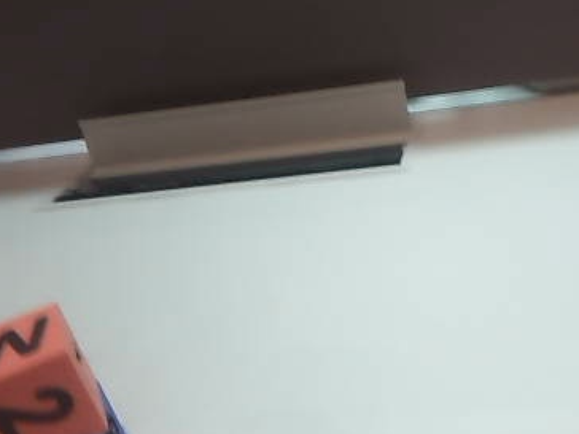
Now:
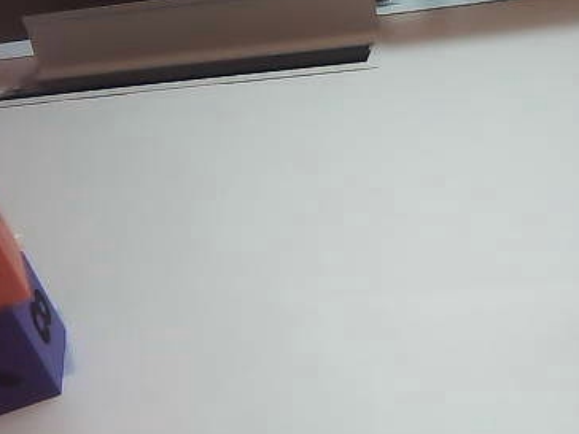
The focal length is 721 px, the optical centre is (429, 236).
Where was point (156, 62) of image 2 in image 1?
[203, 162]
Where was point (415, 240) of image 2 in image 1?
[451, 357]
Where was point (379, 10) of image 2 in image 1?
[411, 108]
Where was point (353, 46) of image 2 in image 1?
[387, 147]
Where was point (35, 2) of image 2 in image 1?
[92, 106]
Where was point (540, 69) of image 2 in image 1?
[563, 174]
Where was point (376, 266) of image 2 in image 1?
[415, 384]
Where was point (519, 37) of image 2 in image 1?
[543, 139]
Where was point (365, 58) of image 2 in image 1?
[397, 160]
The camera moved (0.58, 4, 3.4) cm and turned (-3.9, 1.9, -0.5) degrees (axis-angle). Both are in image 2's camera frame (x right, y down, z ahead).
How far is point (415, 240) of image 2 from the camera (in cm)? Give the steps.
In image 1: (451, 357)
Lens distortion: small
Corrected for the turn = (451, 357) rotated by (3.9, -1.9, 0.5) degrees = (426, 307)
Disparity in y = 307 - 240 = 67 px
Pixels from centre = 307 - 236 = 71 px
Depth = (focal length · move down - pixels from centre · move ahead) / disparity = (721 · 4 - 71 · 3.4) / 67 = (2884 - 241.4) / 67 = 2642.6 / 67 = 39.4 cm
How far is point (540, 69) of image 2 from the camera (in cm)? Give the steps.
In image 1: (563, 174)
Lens distortion: small
Corrected for the turn = (563, 174) rotated by (3.9, -1.9, 0.5) degrees = (540, 126)
Disparity in y = 126 - 69 = 57 px
Pixels from centre = 126 - 236 = -110 px
Depth = (focal length · move down - pixels from centre · move ahead) / disparity = (721 · 4 - (-110) · 3.4) / 57 = (2884 - (-374)) / 57 = 3258 / 57 = 57.2 cm
